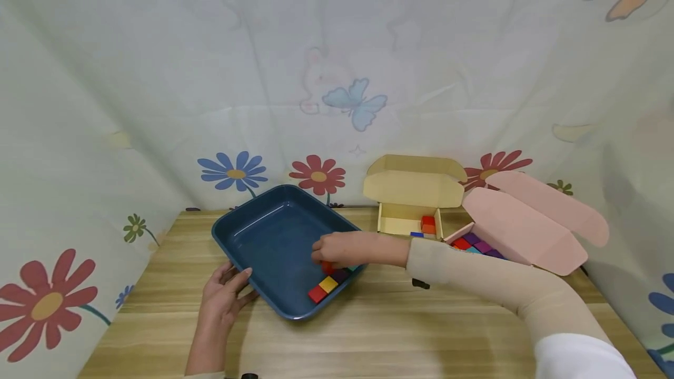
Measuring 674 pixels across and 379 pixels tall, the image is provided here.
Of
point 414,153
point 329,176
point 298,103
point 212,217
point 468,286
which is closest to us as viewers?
point 468,286

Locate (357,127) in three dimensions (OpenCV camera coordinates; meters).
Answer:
(0.030, -0.150, 0.553)

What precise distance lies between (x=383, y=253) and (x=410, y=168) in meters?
0.28

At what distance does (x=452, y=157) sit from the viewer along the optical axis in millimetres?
588

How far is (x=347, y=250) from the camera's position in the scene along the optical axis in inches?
17.00

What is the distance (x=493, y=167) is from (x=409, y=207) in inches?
8.86

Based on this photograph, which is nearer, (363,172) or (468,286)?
(468,286)

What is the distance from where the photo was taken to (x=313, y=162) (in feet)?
2.11

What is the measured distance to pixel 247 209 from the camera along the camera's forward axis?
672mm

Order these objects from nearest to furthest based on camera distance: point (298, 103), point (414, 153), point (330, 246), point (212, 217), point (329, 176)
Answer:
point (330, 246) → point (298, 103) → point (414, 153) → point (329, 176) → point (212, 217)

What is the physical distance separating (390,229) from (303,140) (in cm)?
33.5

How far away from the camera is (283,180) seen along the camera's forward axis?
702 millimetres

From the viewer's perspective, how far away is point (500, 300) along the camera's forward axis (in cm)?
34.4

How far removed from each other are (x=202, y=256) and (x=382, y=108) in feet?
1.87

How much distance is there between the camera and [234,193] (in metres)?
0.71

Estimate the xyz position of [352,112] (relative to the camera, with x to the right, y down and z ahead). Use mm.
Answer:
(20, -176, 523)

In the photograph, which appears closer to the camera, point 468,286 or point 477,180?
point 468,286

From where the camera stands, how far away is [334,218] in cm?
63.9

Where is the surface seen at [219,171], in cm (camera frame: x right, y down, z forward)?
(-29.9, -5.2, 62.6)

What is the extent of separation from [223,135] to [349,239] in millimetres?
362

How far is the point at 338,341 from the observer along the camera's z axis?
18.77 inches

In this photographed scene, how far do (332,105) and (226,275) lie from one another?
1.467ft
